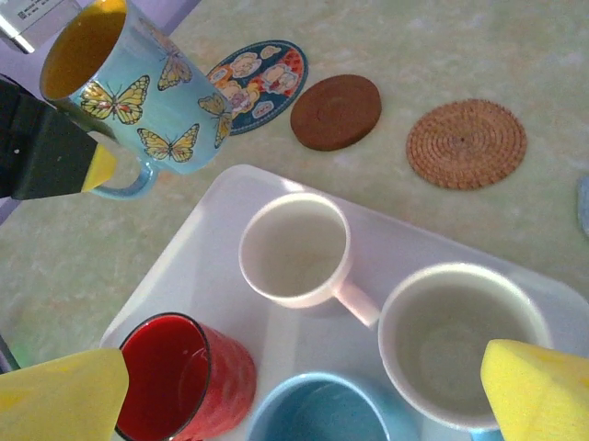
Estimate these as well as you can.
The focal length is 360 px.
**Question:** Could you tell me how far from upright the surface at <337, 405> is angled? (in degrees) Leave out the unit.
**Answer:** 89

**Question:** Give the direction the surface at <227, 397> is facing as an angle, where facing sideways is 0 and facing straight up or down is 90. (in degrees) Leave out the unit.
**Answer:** 3

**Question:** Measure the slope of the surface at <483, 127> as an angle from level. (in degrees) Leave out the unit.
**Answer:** 1

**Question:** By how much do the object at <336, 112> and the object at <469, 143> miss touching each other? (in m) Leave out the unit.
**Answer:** 0.04

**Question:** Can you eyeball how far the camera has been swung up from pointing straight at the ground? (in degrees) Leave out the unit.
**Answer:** 35

